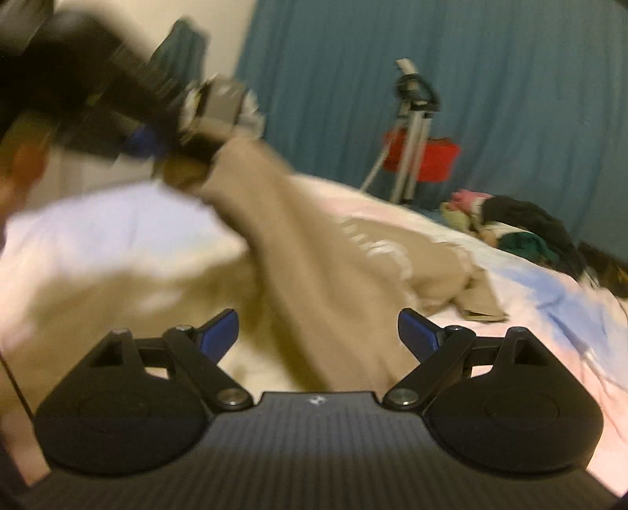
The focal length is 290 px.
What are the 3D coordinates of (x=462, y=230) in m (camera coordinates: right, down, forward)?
(0.654, -0.069, 1.210)

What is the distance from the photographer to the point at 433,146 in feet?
3.792

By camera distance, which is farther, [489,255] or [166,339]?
[489,255]

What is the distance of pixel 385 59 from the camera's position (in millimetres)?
1452

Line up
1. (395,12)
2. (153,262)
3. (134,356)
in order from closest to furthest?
(134,356) < (153,262) < (395,12)

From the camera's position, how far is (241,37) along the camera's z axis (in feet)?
6.035

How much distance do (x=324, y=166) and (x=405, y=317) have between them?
5.923 feet

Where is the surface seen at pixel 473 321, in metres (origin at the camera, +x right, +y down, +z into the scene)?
(0.184, 0.091, 0.304)

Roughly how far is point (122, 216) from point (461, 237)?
0.624 meters

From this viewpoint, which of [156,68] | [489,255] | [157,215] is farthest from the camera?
[489,255]

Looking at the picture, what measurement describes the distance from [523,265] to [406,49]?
4.953 feet

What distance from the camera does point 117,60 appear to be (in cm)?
8.1

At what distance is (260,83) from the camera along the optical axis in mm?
1880

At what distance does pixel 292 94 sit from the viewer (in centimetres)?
179.4

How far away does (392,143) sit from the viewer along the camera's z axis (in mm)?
1157

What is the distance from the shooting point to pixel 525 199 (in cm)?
132.6

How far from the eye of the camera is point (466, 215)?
4.079ft

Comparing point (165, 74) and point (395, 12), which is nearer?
point (165, 74)

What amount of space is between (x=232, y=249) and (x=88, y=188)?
1.020 metres

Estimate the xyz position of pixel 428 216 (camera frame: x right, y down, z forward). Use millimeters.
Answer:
(529, -142, 1330)

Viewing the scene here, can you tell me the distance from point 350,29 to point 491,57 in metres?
0.890

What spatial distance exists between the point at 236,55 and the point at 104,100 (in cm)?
241.0

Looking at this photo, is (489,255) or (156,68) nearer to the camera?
(156,68)
